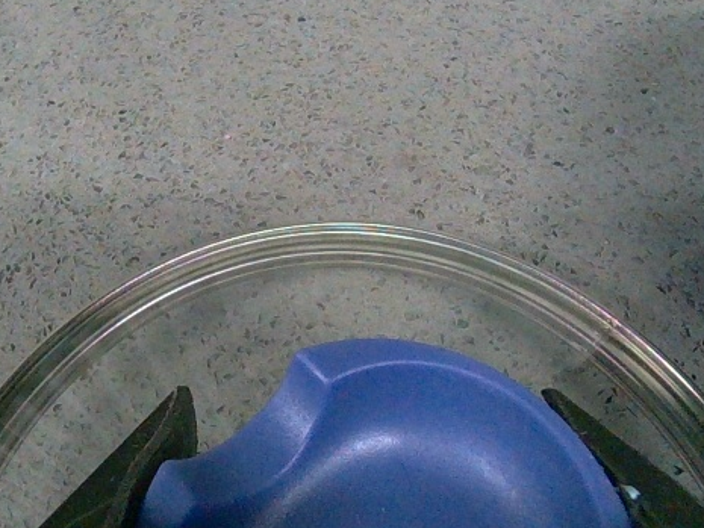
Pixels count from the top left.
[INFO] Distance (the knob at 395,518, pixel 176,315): 10 cm
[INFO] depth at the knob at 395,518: 8 cm
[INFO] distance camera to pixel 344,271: 17 cm
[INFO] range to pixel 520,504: 8 cm
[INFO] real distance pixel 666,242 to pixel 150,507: 16 cm
